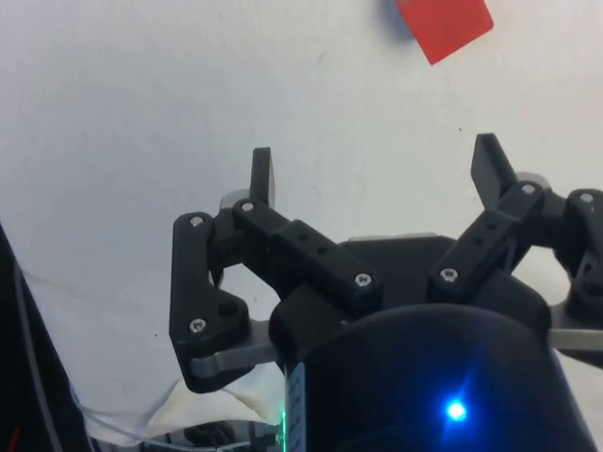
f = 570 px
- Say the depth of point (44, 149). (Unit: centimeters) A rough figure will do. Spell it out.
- Fifty centimetres.
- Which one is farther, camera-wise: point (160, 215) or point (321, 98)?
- Point (160, 215).
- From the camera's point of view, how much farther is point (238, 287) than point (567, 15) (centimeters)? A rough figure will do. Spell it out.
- Nineteen centimetres.
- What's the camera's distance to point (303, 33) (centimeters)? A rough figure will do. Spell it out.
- Forty-four centimetres.
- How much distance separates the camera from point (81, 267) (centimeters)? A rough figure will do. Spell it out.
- Sixty centimetres.
